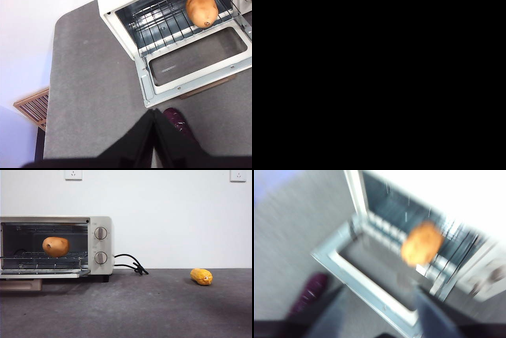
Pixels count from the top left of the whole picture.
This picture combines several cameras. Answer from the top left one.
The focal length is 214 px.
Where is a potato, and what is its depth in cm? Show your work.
Pixel: (201, 9)
Opposite edges: (187, 15), (216, 5)
Size in the image = √((216 − 187)² + (15 − 5)²) = 31 px
True size ≈ 6.8 cm
Depth = focal length × true size / size in the image = 214 × 6.8 / 31 = 46.9 cm
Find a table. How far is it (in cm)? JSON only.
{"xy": [88, 81], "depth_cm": 64.1}
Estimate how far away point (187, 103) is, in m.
0.497
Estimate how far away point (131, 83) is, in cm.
58.4
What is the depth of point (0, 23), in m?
0.840
